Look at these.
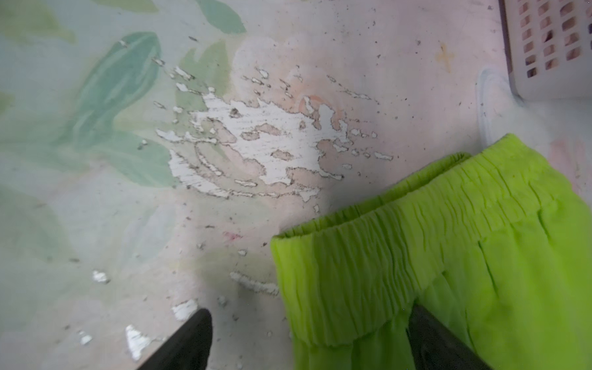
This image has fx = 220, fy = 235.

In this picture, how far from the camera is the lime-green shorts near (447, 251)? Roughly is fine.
14 cm
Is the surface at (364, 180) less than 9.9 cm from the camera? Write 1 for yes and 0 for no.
0
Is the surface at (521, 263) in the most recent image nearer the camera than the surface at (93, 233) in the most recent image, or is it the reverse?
The surface at (93, 233) in the most recent image
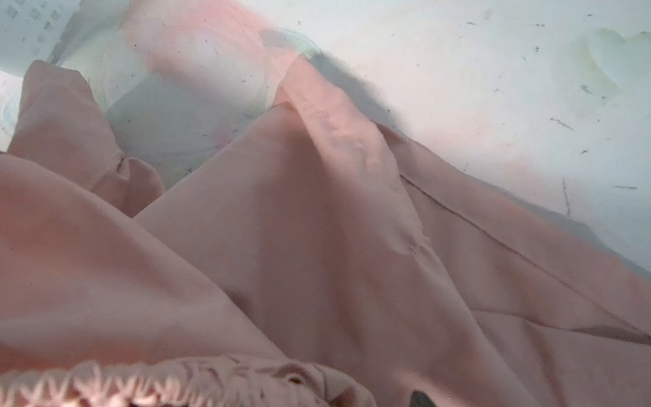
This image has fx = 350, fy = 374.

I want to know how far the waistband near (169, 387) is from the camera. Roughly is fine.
8 cm
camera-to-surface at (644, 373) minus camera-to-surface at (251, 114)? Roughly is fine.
-7 cm
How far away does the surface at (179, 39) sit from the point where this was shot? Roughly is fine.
26 cm
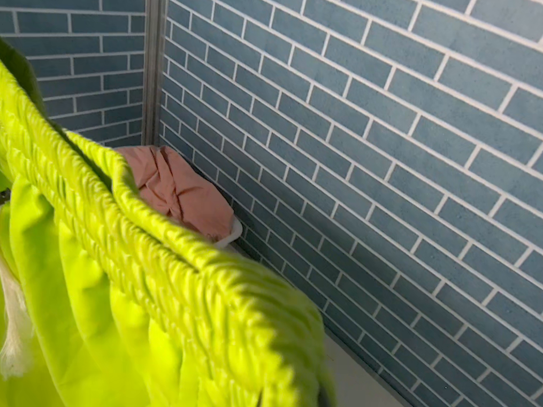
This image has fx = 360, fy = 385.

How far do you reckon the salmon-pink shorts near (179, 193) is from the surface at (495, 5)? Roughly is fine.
68 cm
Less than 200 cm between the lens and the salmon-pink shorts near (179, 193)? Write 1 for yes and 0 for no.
1
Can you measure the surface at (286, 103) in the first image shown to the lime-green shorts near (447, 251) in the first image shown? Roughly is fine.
13 cm
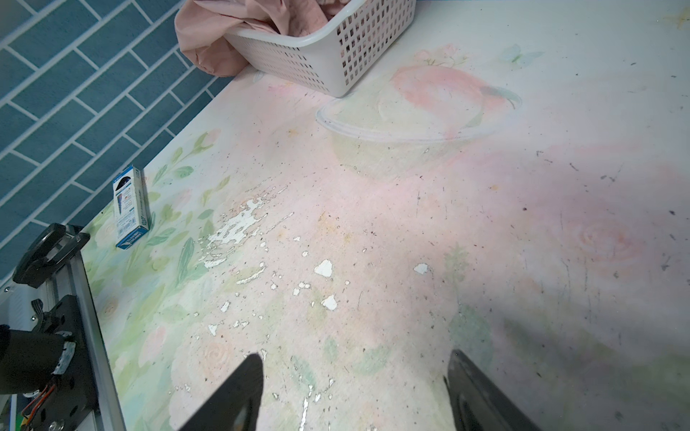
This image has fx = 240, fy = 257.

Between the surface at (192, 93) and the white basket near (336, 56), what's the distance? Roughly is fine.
42 cm
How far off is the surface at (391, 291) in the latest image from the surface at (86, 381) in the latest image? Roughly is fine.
37 cm
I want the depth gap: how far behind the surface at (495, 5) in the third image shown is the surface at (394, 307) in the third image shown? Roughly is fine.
25 cm
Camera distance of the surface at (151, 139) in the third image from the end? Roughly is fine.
24 cm
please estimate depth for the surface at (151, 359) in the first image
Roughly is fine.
7 cm
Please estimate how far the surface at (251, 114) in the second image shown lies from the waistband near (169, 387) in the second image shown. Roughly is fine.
18 cm
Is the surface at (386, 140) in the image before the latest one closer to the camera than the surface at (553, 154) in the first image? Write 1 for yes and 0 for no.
0
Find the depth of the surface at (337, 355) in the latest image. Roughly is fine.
22 cm
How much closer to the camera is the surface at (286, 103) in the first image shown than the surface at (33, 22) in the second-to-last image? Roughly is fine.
53 cm
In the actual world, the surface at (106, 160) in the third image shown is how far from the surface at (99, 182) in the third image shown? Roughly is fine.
1 cm
